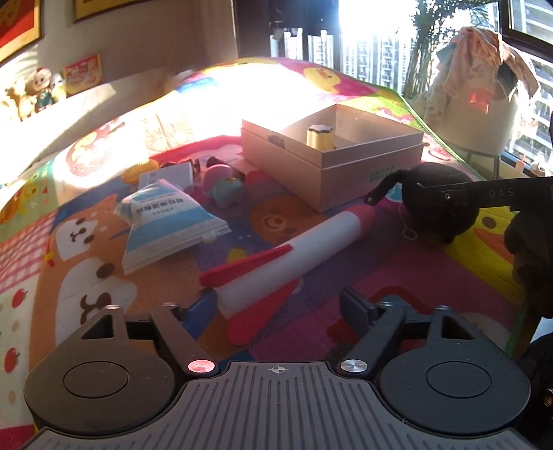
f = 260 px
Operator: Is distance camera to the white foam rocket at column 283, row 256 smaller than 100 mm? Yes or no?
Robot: no
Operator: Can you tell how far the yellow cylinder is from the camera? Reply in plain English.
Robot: 373 mm.
